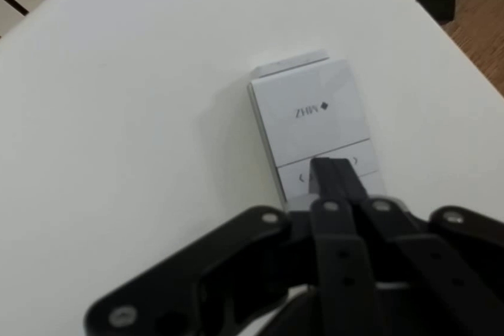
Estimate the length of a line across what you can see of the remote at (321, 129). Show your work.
Real size ≈ 4.4 cm
Edge pixels: (264, 145), (366, 117)
Size in the image = √((366 − 264)² + (145 − 117)²) = 106 px
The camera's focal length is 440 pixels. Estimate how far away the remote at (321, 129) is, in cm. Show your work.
Distance from the camera = focal length × real size / size in the image = 440 × 4.4 / 106 = 18.3 cm
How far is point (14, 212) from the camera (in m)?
0.175
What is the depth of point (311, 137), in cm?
17.7
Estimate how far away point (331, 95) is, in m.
0.179
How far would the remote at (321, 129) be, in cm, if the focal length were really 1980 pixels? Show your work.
Distance from the camera = focal length × real size / size in the image = 1980 × 4.4 / 106 = 82.2 cm
